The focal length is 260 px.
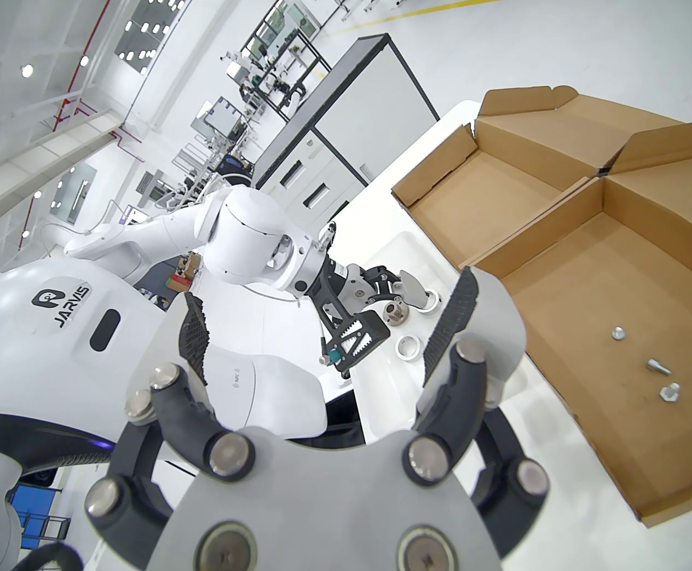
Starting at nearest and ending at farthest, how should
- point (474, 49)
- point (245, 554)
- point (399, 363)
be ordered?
point (245, 554) → point (399, 363) → point (474, 49)

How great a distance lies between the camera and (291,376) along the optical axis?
58.0 cm

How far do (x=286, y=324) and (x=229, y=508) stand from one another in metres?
2.363

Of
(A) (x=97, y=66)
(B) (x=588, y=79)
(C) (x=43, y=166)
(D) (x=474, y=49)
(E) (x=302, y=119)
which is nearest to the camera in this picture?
(E) (x=302, y=119)

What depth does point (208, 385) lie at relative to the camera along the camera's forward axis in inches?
17.05

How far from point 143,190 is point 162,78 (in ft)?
7.122

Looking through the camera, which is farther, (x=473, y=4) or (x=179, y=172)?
(x=179, y=172)

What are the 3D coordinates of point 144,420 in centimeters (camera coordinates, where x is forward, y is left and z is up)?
(7.0, 5.8, -3.9)

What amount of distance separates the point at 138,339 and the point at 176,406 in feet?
1.333

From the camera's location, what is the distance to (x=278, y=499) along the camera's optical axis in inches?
2.02

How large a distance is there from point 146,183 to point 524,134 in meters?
6.656

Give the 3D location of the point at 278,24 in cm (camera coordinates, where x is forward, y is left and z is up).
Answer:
(396.8, 113.9, 434.7)

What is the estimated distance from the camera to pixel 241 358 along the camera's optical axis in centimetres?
53.5

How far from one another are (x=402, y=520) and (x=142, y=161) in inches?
276.74

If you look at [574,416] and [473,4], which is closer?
[574,416]

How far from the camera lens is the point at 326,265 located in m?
0.305

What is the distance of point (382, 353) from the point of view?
52.1 cm

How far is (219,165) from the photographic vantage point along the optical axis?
342.4 cm

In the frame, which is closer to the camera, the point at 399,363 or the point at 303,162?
the point at 399,363

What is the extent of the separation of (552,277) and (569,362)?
122 millimetres

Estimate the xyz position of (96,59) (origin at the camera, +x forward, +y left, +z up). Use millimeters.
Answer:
(3943, 4530, 4104)

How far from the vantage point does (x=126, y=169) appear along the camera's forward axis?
16.123 feet

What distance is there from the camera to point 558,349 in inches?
13.28
